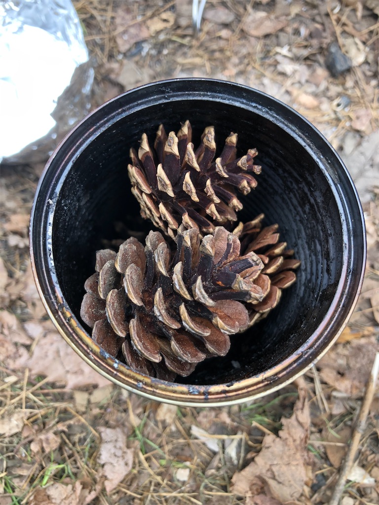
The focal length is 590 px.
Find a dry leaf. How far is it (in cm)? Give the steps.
Pixel: (58, 363)
Edge pixels: (9, 360), (108, 382)
Size in pixels = sqrt((108 - 9)^2 + (382 - 360)^2) = 101 px
Physical size: about 6.1 cm
Distance = focal length * physical size / size in pixels = 590 * 6.1 / 101 = 35.6 cm
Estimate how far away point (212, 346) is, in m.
0.26
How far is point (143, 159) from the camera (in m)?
0.28
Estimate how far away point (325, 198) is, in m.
0.28
